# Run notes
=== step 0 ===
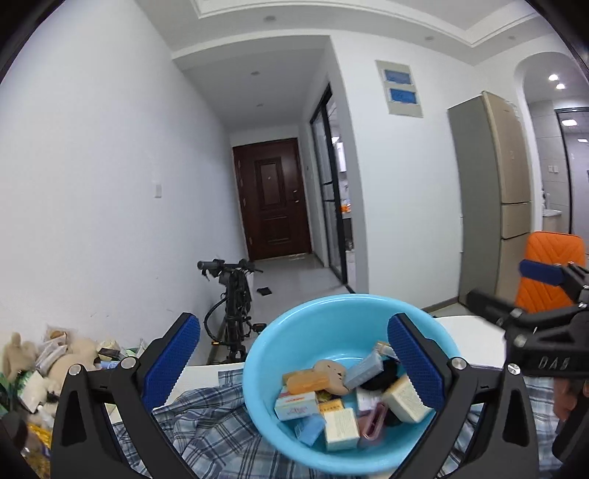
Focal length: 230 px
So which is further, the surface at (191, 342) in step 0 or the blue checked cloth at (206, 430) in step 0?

The blue checked cloth at (206, 430) in step 0.

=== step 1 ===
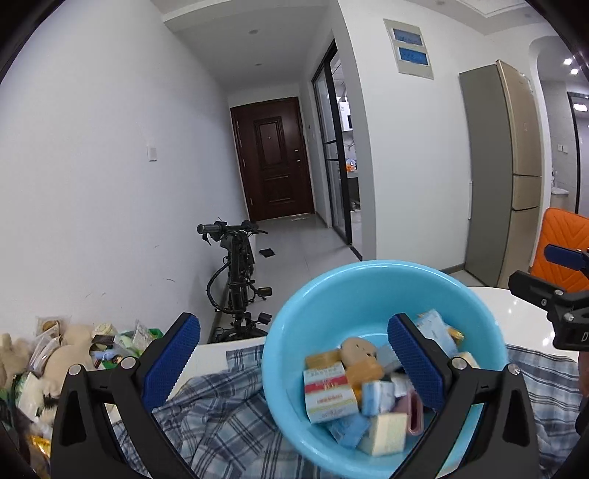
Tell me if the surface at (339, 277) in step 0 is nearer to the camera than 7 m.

Yes.

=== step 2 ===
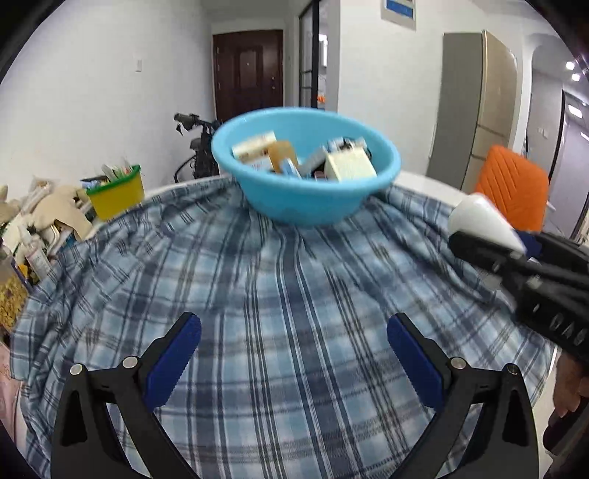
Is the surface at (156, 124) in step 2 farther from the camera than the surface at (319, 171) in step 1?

No.

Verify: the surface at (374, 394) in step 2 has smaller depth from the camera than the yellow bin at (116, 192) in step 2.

Yes.

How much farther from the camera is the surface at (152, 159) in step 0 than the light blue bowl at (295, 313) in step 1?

0.77 m.

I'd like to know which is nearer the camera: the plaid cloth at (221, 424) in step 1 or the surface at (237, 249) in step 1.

The plaid cloth at (221, 424) in step 1.

